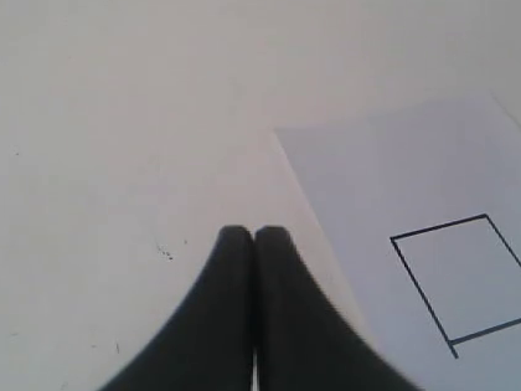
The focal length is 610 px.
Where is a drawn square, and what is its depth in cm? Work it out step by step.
Location: (470, 277)
Opposite edges: (444, 225), (501, 329)
Size in the image = √((501 − 444)² + (329 − 225)²) = 119 px
Real size ≈ 7.9 cm
Distance = focal length × real size / size in the image = 610 × 7.9 / 119 = 40.5 cm
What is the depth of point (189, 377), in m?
0.069
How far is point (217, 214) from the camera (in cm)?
44.5
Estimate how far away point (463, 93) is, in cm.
55.7
